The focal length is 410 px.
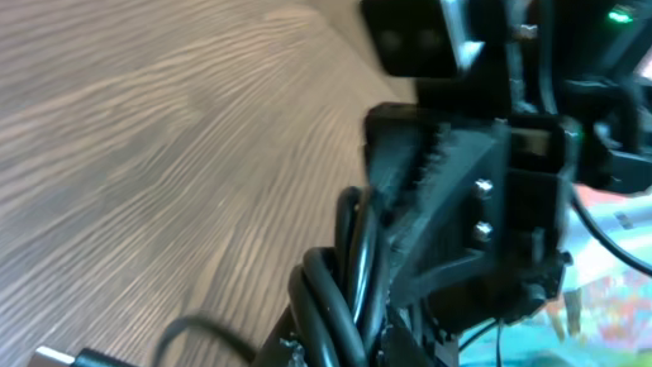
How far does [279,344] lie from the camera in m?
0.070

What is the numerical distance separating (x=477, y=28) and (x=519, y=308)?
0.933 feet

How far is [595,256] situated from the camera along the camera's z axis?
0.348 meters

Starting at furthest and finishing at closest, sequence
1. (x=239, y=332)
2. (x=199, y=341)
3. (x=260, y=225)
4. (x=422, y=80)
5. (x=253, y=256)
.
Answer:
(x=260, y=225), (x=253, y=256), (x=239, y=332), (x=199, y=341), (x=422, y=80)

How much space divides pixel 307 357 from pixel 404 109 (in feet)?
0.524

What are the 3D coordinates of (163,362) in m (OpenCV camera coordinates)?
(-0.098, 0.109, 0.259)

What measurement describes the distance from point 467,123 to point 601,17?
0.094 m

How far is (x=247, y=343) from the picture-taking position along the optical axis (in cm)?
30.6

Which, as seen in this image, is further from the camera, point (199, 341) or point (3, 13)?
point (3, 13)

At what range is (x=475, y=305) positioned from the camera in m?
0.381

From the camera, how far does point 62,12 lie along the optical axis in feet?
1.199

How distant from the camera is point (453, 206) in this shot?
156 millimetres

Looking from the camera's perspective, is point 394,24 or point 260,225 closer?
point 394,24

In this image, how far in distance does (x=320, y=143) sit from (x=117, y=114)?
0.261 meters

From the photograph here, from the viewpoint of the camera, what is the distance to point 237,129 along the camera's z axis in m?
0.441

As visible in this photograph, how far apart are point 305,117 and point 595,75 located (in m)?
0.389

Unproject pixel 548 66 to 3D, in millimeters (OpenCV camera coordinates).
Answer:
(119, -62, 210)

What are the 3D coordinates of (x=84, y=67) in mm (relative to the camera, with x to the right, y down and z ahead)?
(-199, -96, 347)

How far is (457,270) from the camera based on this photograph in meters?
0.166

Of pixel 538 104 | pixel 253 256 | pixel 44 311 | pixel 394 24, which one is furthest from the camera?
pixel 253 256

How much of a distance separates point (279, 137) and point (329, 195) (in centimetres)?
9.1

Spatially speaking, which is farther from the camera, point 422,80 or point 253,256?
point 253,256

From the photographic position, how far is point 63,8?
0.370m
